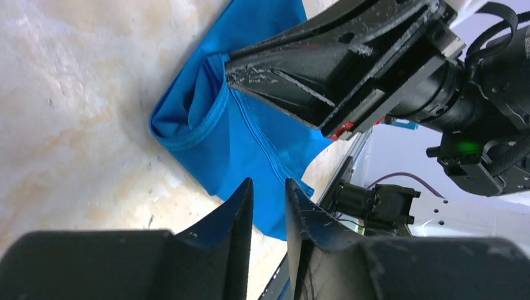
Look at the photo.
<question>Which direction, left or right, aligns the end effector with the cloth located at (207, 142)? Answer in JSON.</question>
<answer>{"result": "left"}</answer>
<question>what's the forward distance to the cloth from the fingertips along the gripper's axis
In millimetres, please. No need to be exact. Answer in JSON.</question>
<answer>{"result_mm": 30}</answer>
